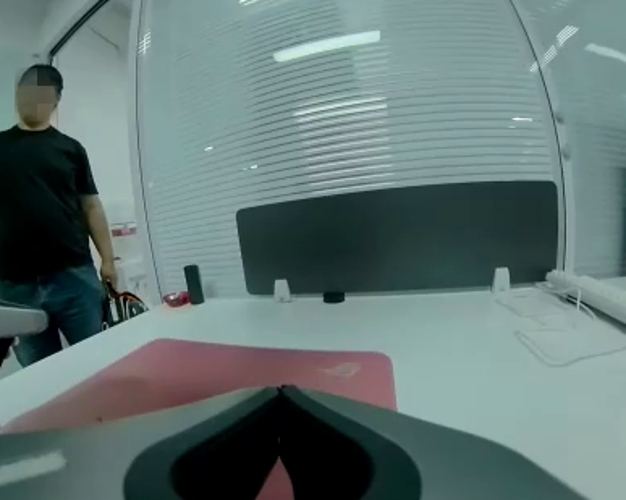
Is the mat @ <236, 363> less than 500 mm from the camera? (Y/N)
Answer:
Y
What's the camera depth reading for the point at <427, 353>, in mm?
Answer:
It's about 313 mm away.
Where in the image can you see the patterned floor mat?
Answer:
There isn't a patterned floor mat in this view.
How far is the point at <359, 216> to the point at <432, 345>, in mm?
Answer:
Looks like 315 mm.
